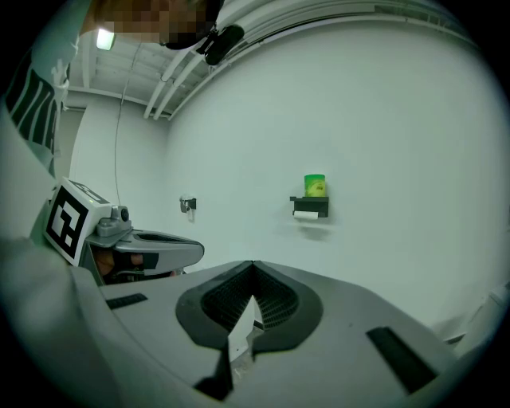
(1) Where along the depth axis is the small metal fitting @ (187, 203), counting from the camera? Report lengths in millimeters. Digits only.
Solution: 1146
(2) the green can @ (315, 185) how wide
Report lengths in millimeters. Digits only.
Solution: 88
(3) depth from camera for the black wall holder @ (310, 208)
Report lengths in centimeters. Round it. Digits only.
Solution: 51
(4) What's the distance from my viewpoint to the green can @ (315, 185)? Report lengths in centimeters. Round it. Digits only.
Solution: 46
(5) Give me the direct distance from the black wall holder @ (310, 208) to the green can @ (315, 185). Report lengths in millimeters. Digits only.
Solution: 109
